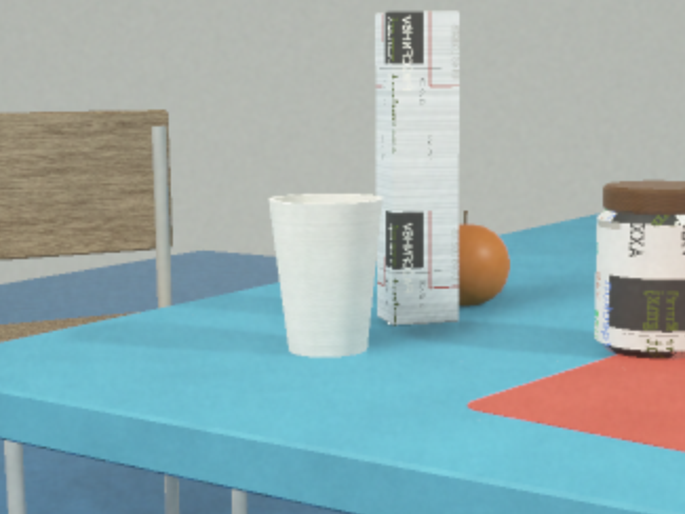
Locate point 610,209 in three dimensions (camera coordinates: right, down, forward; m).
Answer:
(0.158, -0.028, 0.759)

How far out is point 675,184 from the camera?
769 mm

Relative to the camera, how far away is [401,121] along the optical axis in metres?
0.849

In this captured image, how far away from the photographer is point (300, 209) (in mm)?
753

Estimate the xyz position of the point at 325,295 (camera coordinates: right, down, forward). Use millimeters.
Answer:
(-10, 23, 763)

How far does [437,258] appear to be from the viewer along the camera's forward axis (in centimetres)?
86.9

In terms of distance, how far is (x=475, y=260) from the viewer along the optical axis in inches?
35.77

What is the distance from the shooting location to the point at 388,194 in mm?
863

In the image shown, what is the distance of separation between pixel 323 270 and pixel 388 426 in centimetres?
16.4

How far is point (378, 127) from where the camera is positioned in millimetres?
878

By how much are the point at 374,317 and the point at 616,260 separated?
20.8 cm

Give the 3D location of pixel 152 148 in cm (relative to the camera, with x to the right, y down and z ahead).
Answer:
(-36.2, -20.7, 250.1)

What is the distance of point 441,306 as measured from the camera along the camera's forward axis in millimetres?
874

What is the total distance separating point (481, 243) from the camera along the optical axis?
35.96 inches
